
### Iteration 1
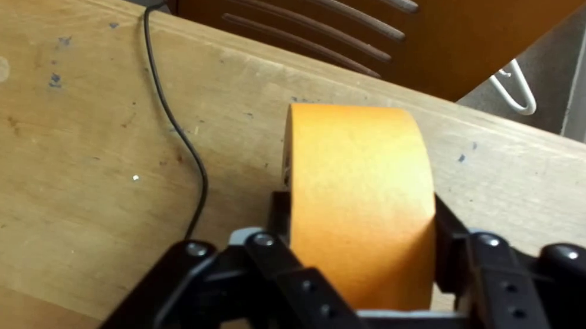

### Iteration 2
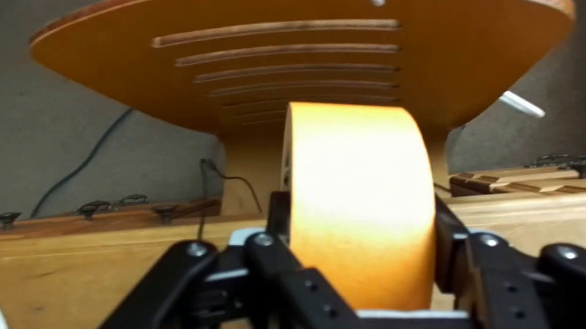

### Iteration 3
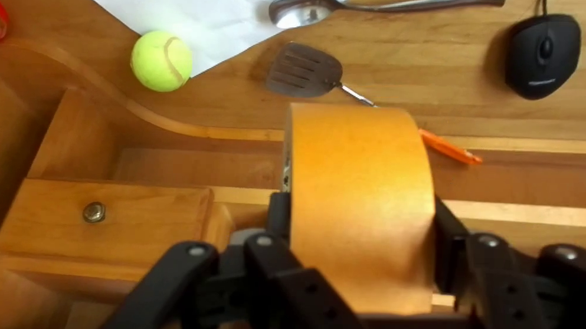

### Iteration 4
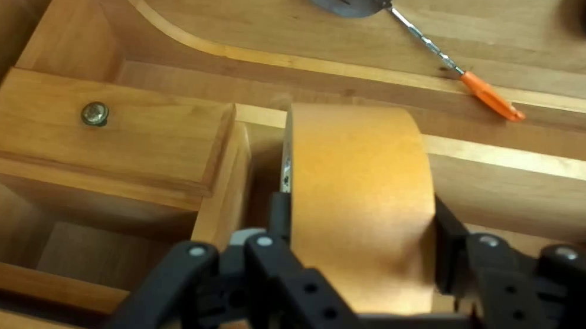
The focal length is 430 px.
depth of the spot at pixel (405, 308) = 14.6 cm
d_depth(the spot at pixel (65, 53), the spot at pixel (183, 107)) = 8.7 cm
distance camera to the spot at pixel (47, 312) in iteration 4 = 30.9 cm
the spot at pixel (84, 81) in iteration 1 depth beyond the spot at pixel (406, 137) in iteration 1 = 9.8 cm
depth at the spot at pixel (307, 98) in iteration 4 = 55.4 cm
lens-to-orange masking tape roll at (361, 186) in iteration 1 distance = 14.9 cm
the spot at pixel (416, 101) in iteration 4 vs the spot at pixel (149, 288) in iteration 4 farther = the spot at pixel (416, 101) in iteration 4
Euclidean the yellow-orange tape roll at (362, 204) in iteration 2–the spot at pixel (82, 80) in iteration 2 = 36.4 cm
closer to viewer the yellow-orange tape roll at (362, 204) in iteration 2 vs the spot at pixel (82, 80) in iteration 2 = the yellow-orange tape roll at (362, 204) in iteration 2
